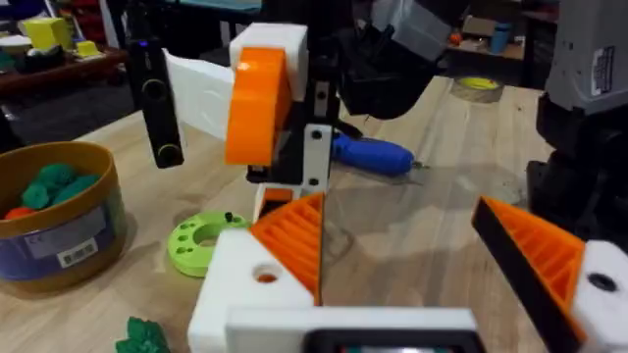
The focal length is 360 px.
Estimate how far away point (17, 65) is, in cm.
123.6
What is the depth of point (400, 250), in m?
0.40
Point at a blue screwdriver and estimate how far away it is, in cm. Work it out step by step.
Location: (376, 156)
Edges: (373, 171), (380, 140)
Apparent span = sqrt((380 - 373)^2 + (171 - 140)^2) = 32 px
True span ≈ 4.7 cm
Depth = focal length * true span / apparent span = 360 * 4.7 / 32 = 52.9 cm
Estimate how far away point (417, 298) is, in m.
0.34
